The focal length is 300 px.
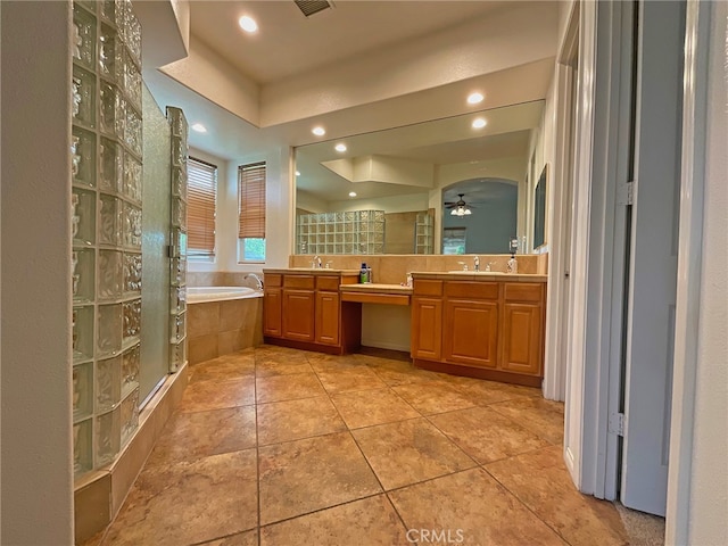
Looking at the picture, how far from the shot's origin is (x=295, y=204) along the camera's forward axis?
389 centimetres

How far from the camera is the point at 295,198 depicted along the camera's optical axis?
389 cm

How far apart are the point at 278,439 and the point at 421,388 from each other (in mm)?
1160

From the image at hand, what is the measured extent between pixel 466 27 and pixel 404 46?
509 mm

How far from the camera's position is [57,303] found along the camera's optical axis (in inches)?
30.4

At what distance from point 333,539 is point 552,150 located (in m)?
2.54

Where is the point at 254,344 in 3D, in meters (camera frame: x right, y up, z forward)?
(-1.27, -0.82, 3.50)

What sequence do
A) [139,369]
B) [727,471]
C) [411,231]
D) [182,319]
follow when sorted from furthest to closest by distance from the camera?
1. [411,231]
2. [182,319]
3. [139,369]
4. [727,471]

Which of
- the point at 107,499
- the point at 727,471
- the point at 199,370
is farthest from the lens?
the point at 199,370

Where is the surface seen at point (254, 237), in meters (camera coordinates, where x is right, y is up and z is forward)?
(-1.52, 0.50, 4.21)

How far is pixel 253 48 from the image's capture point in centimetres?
270

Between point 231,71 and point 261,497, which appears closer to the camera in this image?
point 261,497

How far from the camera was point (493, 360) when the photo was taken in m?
2.46

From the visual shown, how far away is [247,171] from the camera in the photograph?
4.27 metres

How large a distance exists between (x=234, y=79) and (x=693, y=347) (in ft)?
12.1

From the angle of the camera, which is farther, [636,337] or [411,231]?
[411,231]

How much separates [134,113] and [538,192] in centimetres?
287

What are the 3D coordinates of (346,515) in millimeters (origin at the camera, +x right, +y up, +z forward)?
(-64, -886, 1105)

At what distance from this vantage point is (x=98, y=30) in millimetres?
1053

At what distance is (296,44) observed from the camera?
2.65m

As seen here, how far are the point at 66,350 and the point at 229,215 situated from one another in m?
3.92

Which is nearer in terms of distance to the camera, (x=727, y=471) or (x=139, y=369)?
(x=727, y=471)

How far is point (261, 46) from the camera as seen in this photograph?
2670 millimetres
